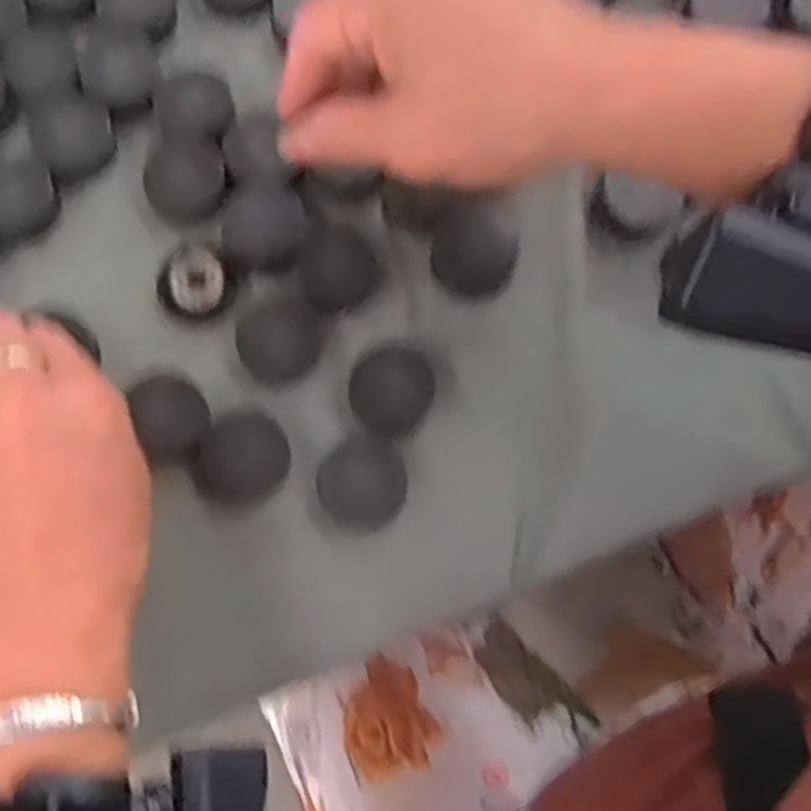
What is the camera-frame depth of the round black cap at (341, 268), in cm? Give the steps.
Edges: (314, 233), (363, 304)
Physical size across the line of sight ~ 3.4 cm
Apparent size = sqrt((363 - 314)**2 + (304 - 233)**2) = 86 px
Focal length ~ 900 px
Distance from the camera = focal length * physical size / apparent size = 900 * 3.4 / 86 = 35.6 cm
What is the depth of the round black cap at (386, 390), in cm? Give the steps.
Edges: (391, 341), (391, 440)
Physical size across the line of sight ~ 3.8 cm
Apparent size = 440 - 341 = 99 px
Distance from the camera = focal length * physical size / apparent size = 900 * 3.8 / 99 = 34.5 cm
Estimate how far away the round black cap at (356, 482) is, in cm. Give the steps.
Edges: (361, 432), (361, 531)
Physical size across the line of sight ~ 3.8 cm
Apparent size = 531 - 432 = 99 px
Distance from the camera = focal length * physical size / apparent size = 900 * 3.8 / 99 = 34.5 cm
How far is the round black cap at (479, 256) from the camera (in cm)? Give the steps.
Edges: (474, 202), (474, 300)
Physical size across the line of sight ~ 3.9 cm
Apparent size = 300 - 202 = 98 px
Distance from the camera = focal length * physical size / apparent size = 900 * 3.9 / 98 = 35.8 cm
